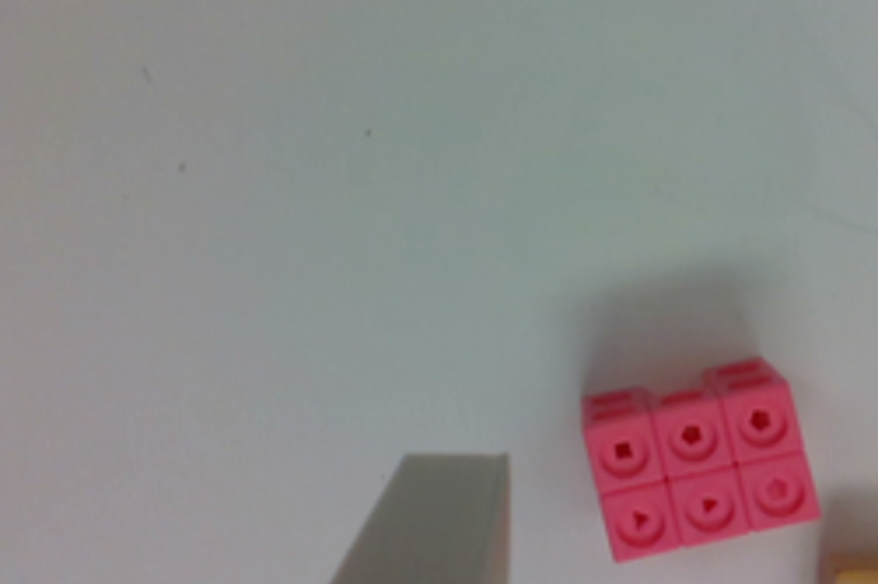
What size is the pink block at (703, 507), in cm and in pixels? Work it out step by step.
True size ≈ 1.8 cm
Endpoints: (675, 515), (740, 499)
Size in the image = √((740 - 675)² + (515 - 499)²) = 67 px
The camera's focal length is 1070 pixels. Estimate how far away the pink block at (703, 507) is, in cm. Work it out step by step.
Depth = focal length × true size / size in the image = 1070 × 1.8 / 67 = 28.7 cm
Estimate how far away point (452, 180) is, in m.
0.332
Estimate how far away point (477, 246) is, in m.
0.333
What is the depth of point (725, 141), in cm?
33.2
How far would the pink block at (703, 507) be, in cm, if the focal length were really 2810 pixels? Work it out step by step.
Depth = focal length × true size / size in the image = 2810 × 1.8 / 67 = 75.5 cm
